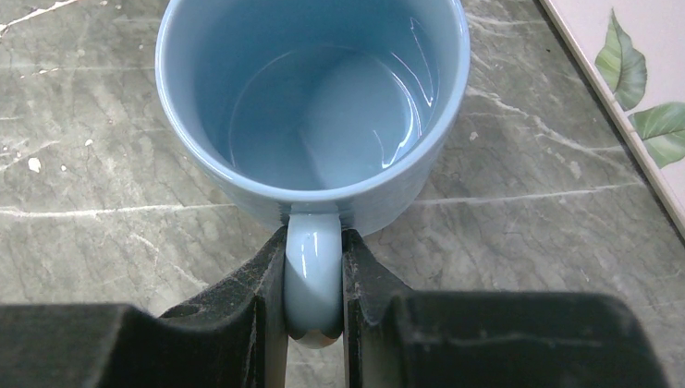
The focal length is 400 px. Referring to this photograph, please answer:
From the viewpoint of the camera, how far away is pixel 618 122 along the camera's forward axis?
0.202 metres

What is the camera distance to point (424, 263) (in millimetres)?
196

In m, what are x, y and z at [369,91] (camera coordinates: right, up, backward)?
(0.011, 0.044, -0.174)

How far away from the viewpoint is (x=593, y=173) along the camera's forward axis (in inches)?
8.13

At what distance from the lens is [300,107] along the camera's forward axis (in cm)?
17.3

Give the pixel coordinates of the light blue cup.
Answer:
(315, 80)

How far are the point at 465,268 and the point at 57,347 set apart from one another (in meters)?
0.185

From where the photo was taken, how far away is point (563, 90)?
215 mm

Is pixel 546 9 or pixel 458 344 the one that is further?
pixel 546 9

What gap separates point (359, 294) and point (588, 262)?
0.530 ft

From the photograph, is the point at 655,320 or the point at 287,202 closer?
the point at 287,202

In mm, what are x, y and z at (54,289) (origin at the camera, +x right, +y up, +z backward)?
(-139, -46, -189)

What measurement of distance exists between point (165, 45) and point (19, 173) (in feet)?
0.479

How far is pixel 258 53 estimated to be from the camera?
0.159 meters

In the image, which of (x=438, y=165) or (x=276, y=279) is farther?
(x=438, y=165)

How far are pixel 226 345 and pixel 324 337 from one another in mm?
53

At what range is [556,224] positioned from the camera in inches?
7.91

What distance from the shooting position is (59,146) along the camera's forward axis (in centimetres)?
20.2
